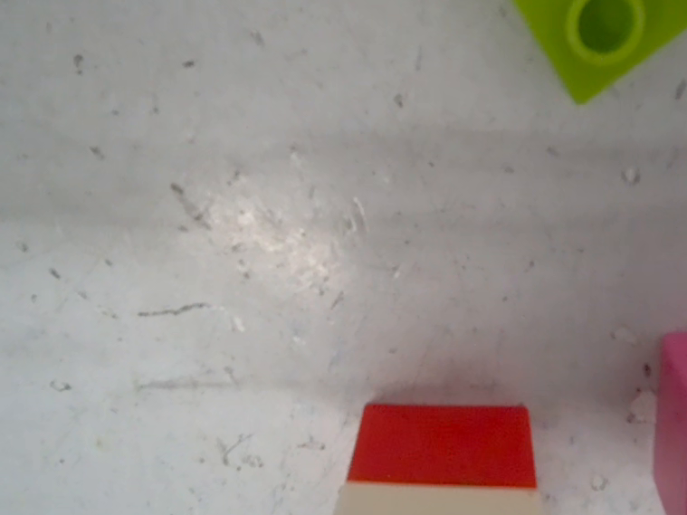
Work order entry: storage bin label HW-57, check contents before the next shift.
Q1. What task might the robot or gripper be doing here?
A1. Probably picking up or sorting pieces

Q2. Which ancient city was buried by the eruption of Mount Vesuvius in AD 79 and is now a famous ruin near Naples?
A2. The city was Pompeii.

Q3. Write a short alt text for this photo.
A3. Green, red and pink plastic pieces sit at the edges of a scuffed, pale surface.

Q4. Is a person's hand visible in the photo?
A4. No, no hand is visible

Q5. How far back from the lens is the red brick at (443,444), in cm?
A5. 10.2

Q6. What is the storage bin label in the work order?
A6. HW-57

